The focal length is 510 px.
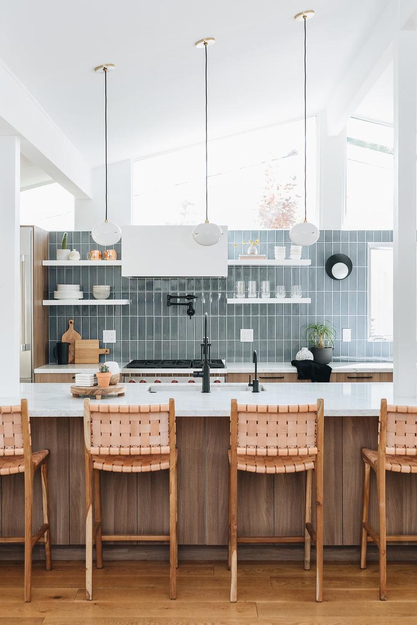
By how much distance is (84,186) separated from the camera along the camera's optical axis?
5.13 meters

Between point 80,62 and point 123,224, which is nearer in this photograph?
point 80,62

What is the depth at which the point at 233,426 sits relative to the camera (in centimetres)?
241

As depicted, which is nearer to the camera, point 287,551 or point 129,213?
point 287,551

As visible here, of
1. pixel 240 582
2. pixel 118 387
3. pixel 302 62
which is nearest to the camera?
pixel 240 582

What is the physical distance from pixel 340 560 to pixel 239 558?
566 millimetres

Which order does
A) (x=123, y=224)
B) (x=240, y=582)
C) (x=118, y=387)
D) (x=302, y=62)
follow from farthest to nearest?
(x=123, y=224)
(x=302, y=62)
(x=118, y=387)
(x=240, y=582)

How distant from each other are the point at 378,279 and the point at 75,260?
3215 millimetres

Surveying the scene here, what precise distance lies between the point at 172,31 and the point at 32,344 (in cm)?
304

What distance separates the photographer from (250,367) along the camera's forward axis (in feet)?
16.0

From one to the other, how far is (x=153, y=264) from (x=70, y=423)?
2364mm

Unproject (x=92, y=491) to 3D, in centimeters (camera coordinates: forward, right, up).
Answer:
(276, -63, -97)

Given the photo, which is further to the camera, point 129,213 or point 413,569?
point 129,213

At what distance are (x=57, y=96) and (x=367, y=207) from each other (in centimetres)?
341

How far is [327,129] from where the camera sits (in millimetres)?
5453

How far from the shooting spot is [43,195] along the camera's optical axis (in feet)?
18.5

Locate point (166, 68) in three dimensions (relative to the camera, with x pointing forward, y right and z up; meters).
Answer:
(3.50, -0.29, 1.68)

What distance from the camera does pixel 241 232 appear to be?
542 centimetres

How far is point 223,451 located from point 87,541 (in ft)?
2.76

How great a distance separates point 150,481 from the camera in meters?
2.83

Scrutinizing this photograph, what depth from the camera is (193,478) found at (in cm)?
285

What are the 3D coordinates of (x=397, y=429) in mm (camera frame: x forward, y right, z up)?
(2498, 928, -576)

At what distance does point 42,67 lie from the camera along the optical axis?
315 cm
